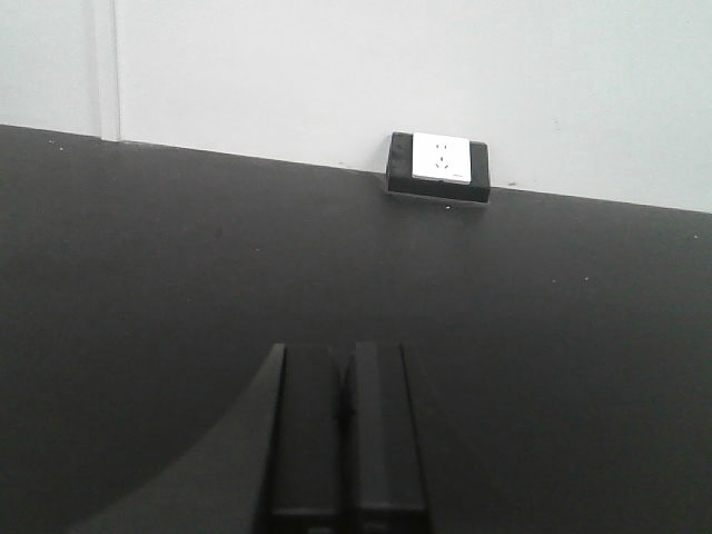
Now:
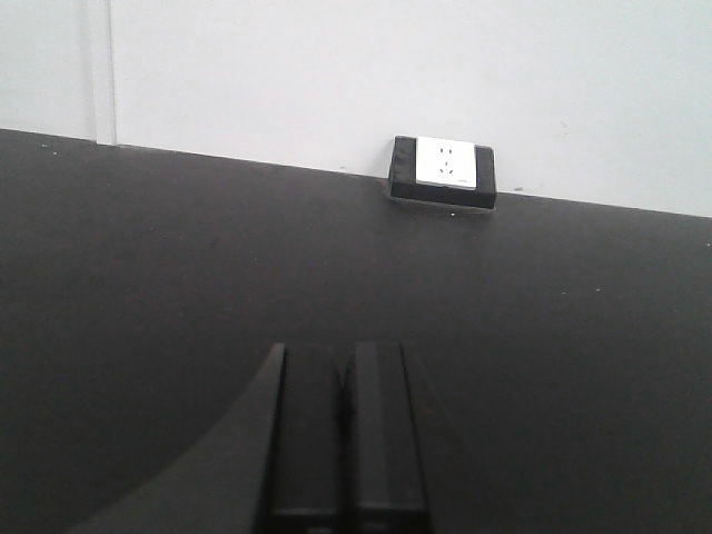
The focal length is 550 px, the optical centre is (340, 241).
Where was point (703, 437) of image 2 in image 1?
[683, 414]
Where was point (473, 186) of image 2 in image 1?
[468, 180]
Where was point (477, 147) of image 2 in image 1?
[472, 143]
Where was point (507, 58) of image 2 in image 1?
[501, 56]
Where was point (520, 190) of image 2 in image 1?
[513, 185]
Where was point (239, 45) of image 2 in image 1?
[240, 43]
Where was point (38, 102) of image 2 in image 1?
[44, 100]
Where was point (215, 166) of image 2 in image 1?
[217, 161]
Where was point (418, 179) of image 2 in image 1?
[415, 174]
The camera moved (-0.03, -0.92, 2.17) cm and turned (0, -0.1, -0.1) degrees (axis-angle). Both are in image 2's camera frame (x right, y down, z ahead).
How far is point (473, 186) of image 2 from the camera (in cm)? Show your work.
Same point in image 1: (468, 180)
Lens distortion: small
Corrected for the turn = (468, 180) rotated by (0, 0.1, 0.1) degrees = (469, 180)
Parallax in y = 180 - 186 = -6 px, too small to triangulate
Estimated depth ≈ 77.1 cm
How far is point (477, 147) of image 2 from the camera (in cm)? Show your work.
Same point in image 1: (472, 143)
Lens distortion: small
Corrected for the turn = (472, 143) rotated by (0, 0.1, 0.1) degrees = (473, 143)
Parallax in x = 473 - 477 = -4 px, too small to triangulate
Estimated depth ≈ 81.8 cm
